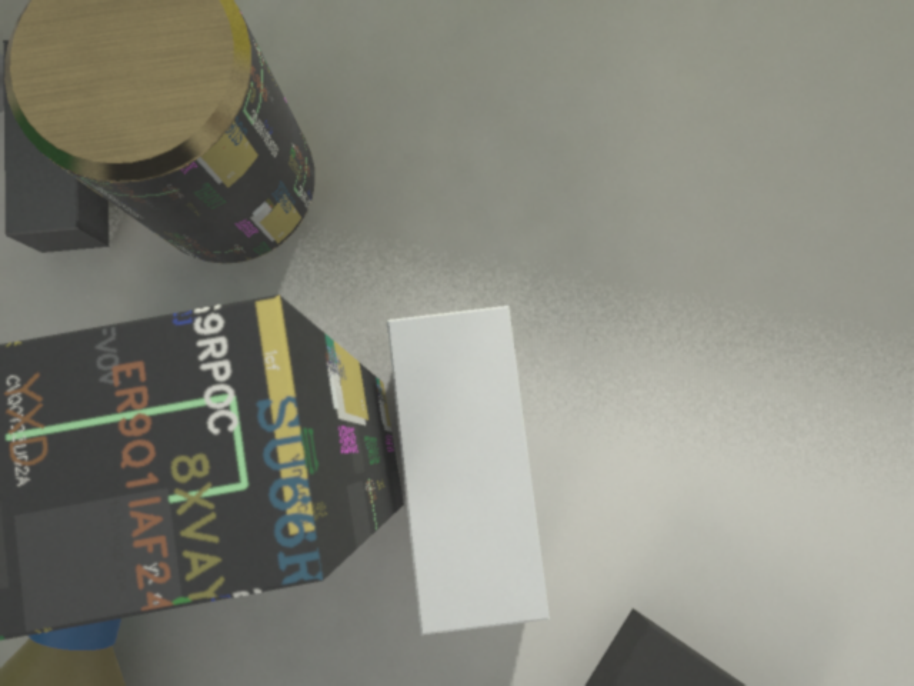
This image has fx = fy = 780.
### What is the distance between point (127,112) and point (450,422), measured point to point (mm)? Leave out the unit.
137

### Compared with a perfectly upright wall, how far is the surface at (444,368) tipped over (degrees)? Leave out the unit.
90

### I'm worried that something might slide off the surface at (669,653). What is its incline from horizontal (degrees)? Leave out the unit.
0

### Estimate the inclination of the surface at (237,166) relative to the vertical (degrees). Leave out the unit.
0

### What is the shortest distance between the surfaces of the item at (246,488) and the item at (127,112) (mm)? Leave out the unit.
60

